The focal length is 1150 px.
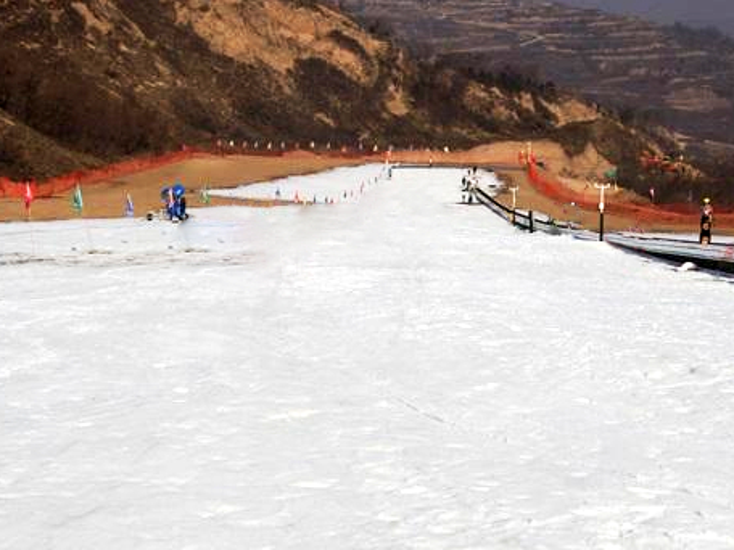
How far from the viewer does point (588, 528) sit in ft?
27.1

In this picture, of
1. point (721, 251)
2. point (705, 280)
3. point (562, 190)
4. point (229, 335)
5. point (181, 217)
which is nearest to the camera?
point (229, 335)

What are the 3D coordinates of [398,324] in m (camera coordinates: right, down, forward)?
(0.49, 0.76, 17.81)

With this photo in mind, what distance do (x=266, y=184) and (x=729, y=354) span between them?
5060cm

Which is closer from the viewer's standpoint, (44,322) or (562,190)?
(44,322)

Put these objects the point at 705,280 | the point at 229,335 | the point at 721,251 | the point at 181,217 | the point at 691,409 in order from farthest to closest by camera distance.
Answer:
1. the point at 181,217
2. the point at 721,251
3. the point at 705,280
4. the point at 229,335
5. the point at 691,409

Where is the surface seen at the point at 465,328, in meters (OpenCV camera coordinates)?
(1.50, 0.82, 17.30)

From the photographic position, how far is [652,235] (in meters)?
41.1

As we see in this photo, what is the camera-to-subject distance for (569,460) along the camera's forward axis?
33.0ft

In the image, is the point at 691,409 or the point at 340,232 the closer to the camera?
the point at 691,409

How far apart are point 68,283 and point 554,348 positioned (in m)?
11.0

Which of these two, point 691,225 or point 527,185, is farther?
point 527,185

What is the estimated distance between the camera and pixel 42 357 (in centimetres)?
1488

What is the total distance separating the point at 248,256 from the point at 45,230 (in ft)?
32.1

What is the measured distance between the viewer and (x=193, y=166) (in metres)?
71.3

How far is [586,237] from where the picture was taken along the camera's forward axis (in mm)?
37455

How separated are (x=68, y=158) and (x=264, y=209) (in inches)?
1068

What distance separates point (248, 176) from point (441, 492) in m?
61.4

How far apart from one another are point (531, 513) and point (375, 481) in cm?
145

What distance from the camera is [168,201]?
40.3 meters

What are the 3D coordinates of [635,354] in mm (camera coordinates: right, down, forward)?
(3567, 1061, 15101)

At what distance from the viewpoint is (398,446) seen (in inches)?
416

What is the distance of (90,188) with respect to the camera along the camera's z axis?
57.3m
